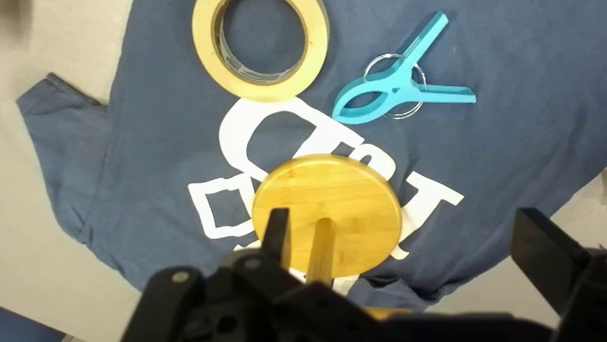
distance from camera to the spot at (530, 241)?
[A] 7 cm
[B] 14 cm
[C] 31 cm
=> [B] 14 cm
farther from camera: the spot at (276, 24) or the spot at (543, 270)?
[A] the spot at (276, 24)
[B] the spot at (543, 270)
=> [A] the spot at (276, 24)
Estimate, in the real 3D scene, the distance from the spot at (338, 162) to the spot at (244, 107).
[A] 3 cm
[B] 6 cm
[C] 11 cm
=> [C] 11 cm
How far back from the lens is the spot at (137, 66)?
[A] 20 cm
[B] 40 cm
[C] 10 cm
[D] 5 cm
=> [B] 40 cm
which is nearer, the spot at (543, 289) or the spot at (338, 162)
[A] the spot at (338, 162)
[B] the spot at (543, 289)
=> [B] the spot at (543, 289)
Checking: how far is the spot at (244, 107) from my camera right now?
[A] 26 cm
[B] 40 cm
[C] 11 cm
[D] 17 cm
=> [B] 40 cm
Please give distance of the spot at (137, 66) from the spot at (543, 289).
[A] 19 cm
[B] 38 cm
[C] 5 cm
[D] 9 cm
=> [B] 38 cm
